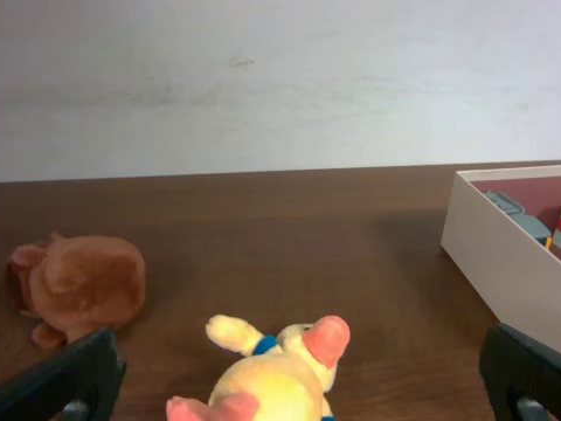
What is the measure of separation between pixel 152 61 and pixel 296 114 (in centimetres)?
21.0

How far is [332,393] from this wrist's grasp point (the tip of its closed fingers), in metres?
0.204

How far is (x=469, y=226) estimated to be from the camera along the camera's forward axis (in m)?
0.355

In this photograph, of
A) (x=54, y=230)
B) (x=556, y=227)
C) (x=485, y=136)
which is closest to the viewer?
(x=556, y=227)

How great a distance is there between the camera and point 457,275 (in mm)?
376

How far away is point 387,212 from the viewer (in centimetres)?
49.0

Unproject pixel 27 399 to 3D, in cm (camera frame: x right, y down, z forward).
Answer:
(-4.3, 3.2, 6.7)

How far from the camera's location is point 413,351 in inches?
11.73

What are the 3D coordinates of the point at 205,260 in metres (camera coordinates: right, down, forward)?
(-0.080, 0.053, 0.413)

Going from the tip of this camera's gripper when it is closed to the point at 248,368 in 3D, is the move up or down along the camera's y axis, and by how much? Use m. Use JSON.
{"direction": "down", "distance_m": 0.056}

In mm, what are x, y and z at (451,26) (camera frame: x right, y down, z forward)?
(241, -259, 516)

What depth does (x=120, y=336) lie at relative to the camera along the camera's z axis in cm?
32.6

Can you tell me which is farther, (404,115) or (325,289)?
(404,115)

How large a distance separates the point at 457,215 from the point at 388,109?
25.1 centimetres

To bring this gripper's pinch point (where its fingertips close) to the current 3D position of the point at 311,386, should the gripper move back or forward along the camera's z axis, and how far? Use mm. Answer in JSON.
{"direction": "forward", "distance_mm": 122}

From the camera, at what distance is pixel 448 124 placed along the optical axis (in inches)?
23.06

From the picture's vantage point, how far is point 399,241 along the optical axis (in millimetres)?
431

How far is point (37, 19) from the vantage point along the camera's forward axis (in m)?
0.499

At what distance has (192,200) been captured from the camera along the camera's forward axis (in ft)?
1.744

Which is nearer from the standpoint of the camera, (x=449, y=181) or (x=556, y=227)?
(x=556, y=227)

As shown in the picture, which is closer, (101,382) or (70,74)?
(101,382)

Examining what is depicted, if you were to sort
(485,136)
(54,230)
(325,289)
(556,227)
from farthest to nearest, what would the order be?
(485,136) → (54,230) → (556,227) → (325,289)

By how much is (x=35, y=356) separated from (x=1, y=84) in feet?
1.327

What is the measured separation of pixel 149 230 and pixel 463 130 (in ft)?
1.619

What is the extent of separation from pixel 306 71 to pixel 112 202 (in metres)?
0.325

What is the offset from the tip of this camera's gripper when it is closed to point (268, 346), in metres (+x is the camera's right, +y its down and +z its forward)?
(-0.013, 0.053, 0.147)

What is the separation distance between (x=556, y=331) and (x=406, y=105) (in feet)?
1.309
